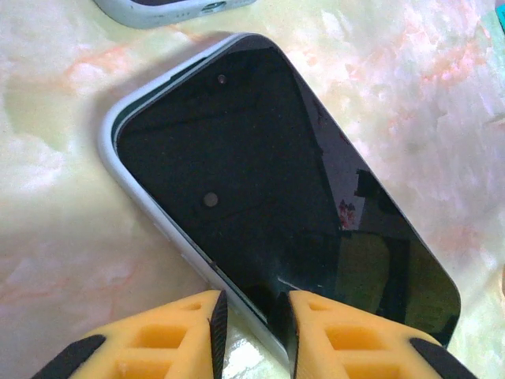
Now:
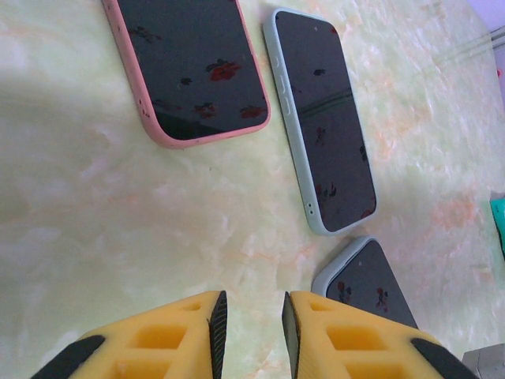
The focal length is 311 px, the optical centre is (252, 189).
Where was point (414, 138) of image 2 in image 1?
out of view
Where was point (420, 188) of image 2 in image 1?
out of view
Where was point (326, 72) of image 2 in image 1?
out of view
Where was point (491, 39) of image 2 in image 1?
out of view
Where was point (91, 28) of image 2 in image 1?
out of view
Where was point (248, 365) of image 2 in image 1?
out of view
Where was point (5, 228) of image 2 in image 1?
out of view
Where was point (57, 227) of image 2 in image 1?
out of view
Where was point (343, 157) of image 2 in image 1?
out of view
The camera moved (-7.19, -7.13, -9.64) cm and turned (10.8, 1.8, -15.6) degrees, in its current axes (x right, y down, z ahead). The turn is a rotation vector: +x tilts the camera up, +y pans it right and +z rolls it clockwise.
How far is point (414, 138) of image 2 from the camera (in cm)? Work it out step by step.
In image 1: out of view, so can't triangulate
Estimated depth ~ 32.7 cm
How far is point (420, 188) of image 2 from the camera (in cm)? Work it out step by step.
In image 1: out of view, so can't triangulate
Estimated depth ~ 31.7 cm
